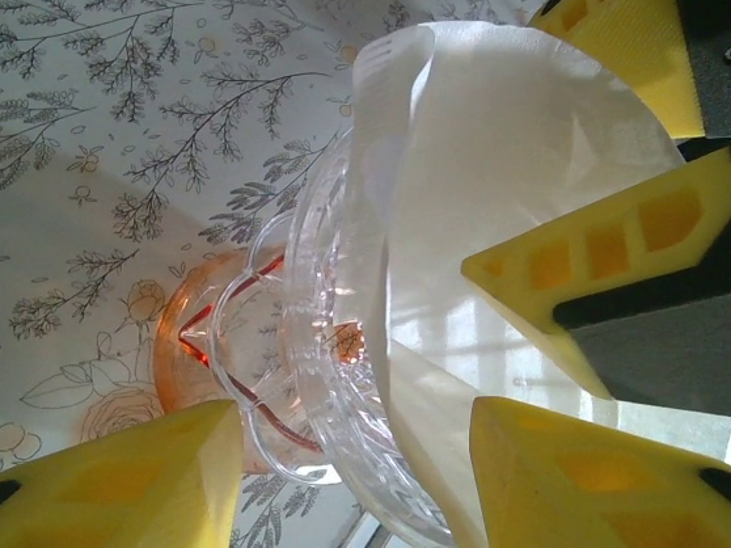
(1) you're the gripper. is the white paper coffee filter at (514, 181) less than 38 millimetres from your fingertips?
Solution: No
